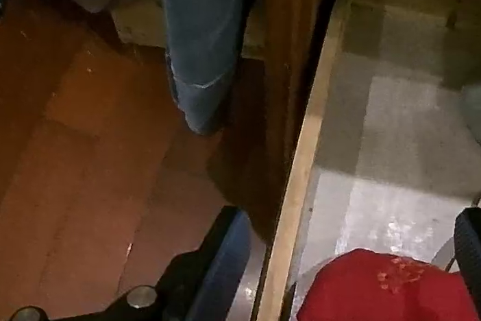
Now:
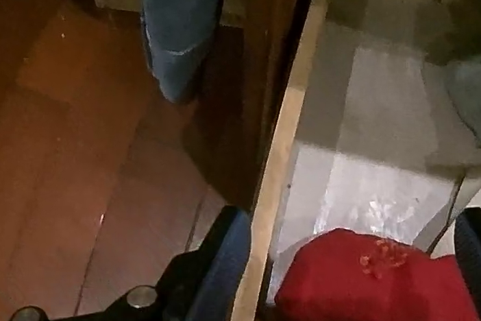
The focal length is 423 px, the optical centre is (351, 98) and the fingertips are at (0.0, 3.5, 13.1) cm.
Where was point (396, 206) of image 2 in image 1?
[415, 227]
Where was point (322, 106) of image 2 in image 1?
[340, 133]
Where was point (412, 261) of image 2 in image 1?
[428, 276]
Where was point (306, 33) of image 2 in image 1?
[322, 63]
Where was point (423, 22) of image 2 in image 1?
[437, 49]
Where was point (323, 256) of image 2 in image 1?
[343, 274]
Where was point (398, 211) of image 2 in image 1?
[417, 232]
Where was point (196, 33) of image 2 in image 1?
[219, 66]
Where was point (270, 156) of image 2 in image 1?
[290, 181]
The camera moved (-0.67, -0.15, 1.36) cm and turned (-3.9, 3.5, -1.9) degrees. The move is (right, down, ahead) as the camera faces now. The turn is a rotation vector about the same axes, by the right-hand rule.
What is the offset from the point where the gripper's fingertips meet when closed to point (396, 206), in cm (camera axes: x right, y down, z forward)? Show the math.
In image 1: (415, 227)
Lens distortion: too large to triangulate
Estimated depth ≈ 28.3 cm
Right of the camera ≈ 3.1 cm
Down from the camera ≈ 7.4 cm
From the fingertips = (right, down, depth) − fingertips = (3.1, 7.4, 28.3) − (0.0, 3.5, 13.1) = (3.1, 3.9, 15.2) cm
Between the fingers? no
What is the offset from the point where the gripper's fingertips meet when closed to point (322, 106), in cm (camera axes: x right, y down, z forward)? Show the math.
In image 1: (340, 133)
Lens distortion: small
Corrected for the turn = (340, 133) rotated by (3.9, -3.5, 1.9) degrees = (313, 103)
Disparity in x = 313 − 322 = -9 px, too small to triangulate
Estimated depth ≈ 30.0 cm
Right of the camera = (x − centre x) × depth / focal length = (322 − 351) × 30.0 / 423 = -2.1 cm
Down from the camera = (y − centre y) × depth / focal length = (106 − 98) × 30.0 / 423 = 0.6 cm
From the fingertips = (right, down, depth) − fingertips = (-2.1, 0.6, 30.0) − (0.0, 3.5, 13.1) = (-2.1, -2.9, 16.9) cm
Between the fingers? no
